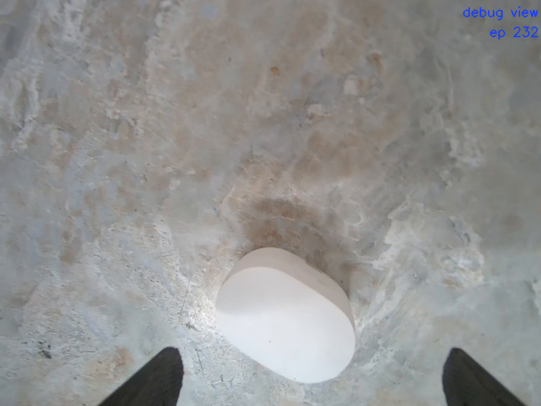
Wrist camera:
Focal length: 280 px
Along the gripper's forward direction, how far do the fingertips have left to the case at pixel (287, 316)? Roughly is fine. 0.02 m
